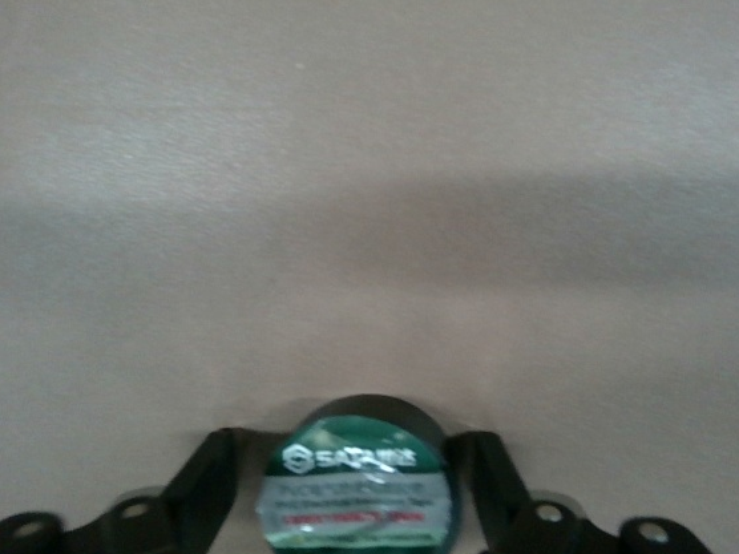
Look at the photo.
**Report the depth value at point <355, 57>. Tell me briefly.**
About 13.0 cm.

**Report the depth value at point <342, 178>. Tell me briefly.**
About 13.5 cm.

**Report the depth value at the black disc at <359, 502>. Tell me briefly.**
About 13.1 cm.

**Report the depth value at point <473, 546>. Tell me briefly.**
About 15.0 cm.

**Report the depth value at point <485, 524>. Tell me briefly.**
About 13.2 cm.

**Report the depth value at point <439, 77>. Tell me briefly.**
About 12.9 cm.

